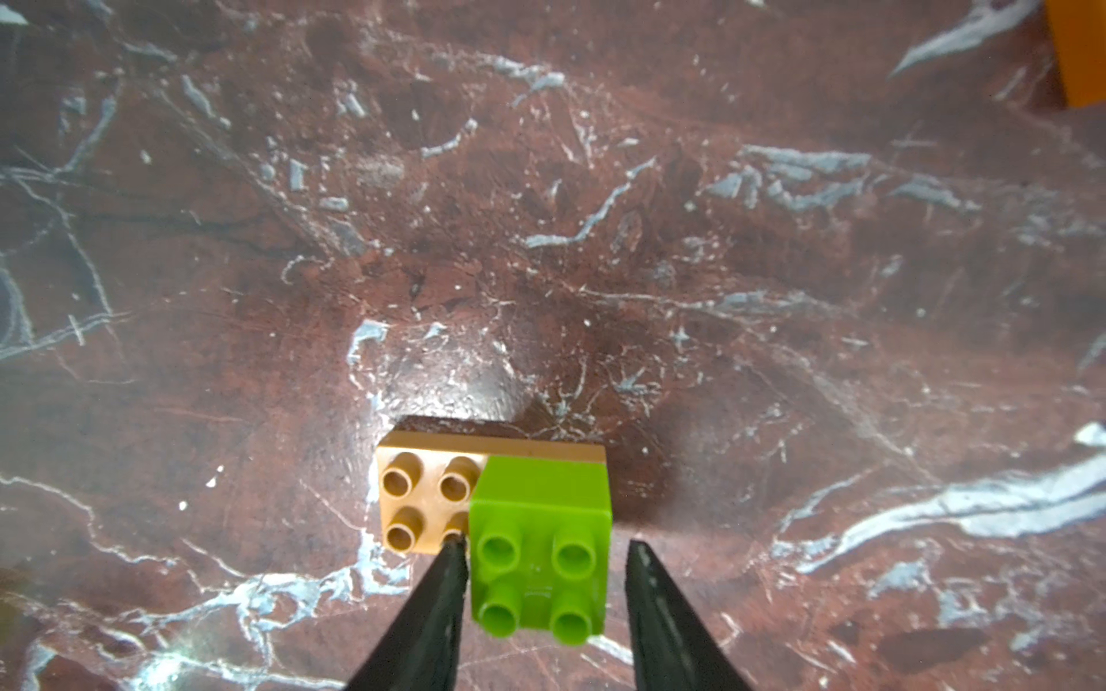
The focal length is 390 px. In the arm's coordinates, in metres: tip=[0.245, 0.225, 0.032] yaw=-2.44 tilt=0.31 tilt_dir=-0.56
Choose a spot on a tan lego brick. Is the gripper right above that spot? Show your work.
Tan lego brick: at (417, 496)
Where the gripper would land: (546, 560)
Error right in the picture ≈ -0.037 m
Error up in the picture ≈ 0.007 m
Picture right, in the arm's axes = (cos(yaw), sin(yaw)) = (cos(-2.44), sin(-2.44)) = (-0.764, -0.645)
Picture up, in the arm's axes = (-sin(yaw), cos(yaw)) = (0.645, -0.764)
Move = error right × picture right + error up × picture up = -0.037 × (-0.764, -0.645) + 0.007 × (0.645, -0.764) = (0.033, 0.019) m
Target = tip + move = (0.245, 0.225) + (0.033, 0.019) = (0.278, 0.244) m
Distance to move = √(0.033² + 0.019²) = 0.038 m
Lined up (within 0.02 m)? 0.038 ≥ 0.02, so no
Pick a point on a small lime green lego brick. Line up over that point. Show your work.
Small lime green lego brick: at (541, 538)
Where the gripper would land: (546, 560)
Error right in the picture ≈ -0.001 m
Error up in the picture ≈ 0.010 m
Picture right, in the arm's axes = (cos(yaw), sin(yaw)) = (cos(-2.44), sin(-2.44)) = (-0.764, -0.645)
Picture up, in the arm's axes = (-sin(yaw), cos(yaw)) = (0.645, -0.764)
Move = error right × picture right + error up × picture up = -0.001 × (-0.764, -0.645) + 0.010 × (0.645, -0.764) = (0.007, -0.007) m
Target = tip + move = (0.245, 0.225) + (0.007, -0.007) = (0.252, 0.218) m
Distance to move = √(0.007² + (-0.007)²) = 0.010 m
Lined up already (within 0.02 m)? 0.010 < 0.02, so yes
